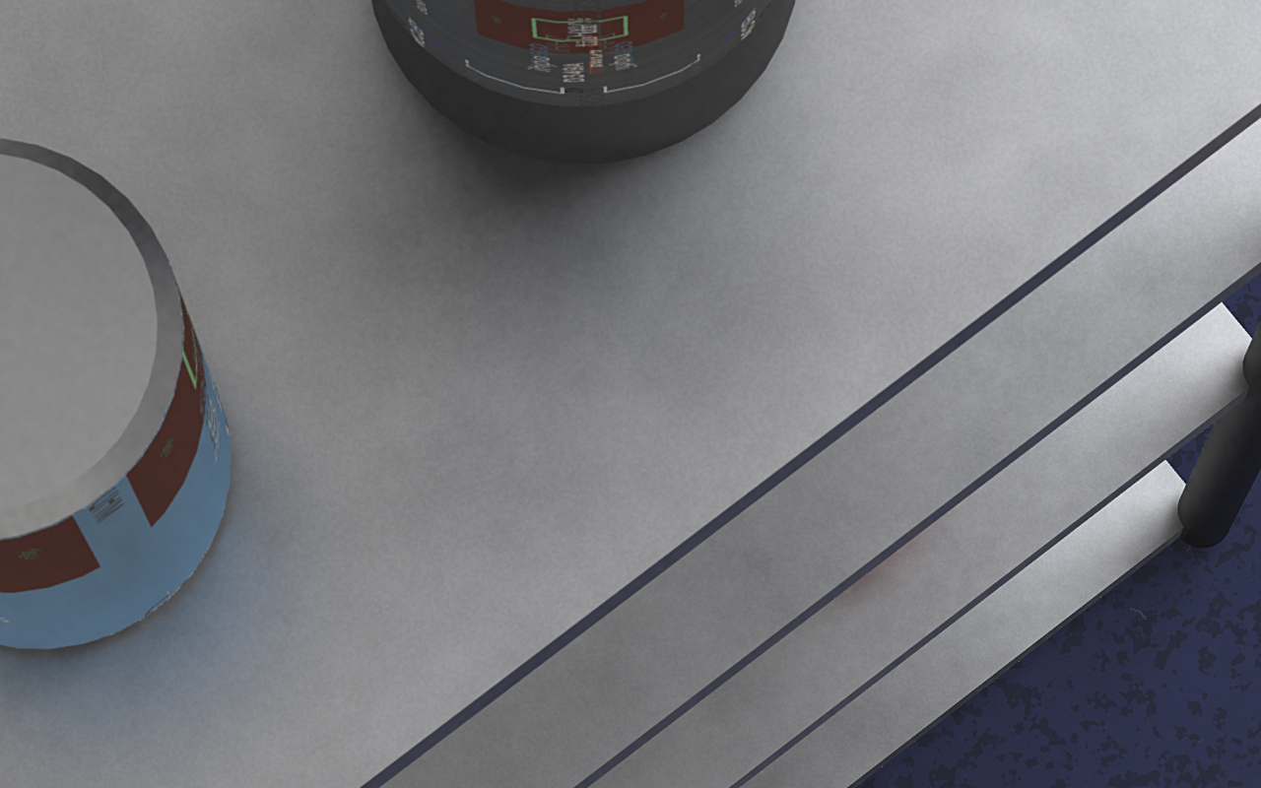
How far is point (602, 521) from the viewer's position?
3.264ft

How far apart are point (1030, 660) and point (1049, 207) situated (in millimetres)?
565

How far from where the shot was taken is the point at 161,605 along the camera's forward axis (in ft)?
3.25

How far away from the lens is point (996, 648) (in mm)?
1546

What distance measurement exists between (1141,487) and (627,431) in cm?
58.1

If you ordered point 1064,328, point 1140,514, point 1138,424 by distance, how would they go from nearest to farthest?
point 1064,328 < point 1138,424 < point 1140,514

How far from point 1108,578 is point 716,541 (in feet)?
1.29

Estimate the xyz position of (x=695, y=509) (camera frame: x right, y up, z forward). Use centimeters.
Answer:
(1.3, -2.3, 99.5)

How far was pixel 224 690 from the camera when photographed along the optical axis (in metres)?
0.99

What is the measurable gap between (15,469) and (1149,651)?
0.73 metres

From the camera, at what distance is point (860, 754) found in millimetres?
1539

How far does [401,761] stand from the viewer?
99.0 cm

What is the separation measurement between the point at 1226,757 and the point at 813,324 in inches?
22.90

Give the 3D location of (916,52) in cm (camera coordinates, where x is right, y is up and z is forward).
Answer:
(5.8, 6.9, 101.7)

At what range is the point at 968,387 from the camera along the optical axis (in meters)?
1.19

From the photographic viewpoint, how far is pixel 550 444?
99.9cm

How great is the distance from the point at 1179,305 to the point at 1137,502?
1.209ft

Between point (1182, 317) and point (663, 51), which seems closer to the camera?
point (663, 51)

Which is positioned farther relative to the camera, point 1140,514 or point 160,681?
point 1140,514

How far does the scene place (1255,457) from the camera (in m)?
1.45

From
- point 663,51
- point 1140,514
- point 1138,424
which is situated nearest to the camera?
point 663,51

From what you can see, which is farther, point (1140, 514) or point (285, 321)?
point (1140, 514)

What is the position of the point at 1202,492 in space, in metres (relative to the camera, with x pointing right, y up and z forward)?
(0.170, -0.029, 1.504)
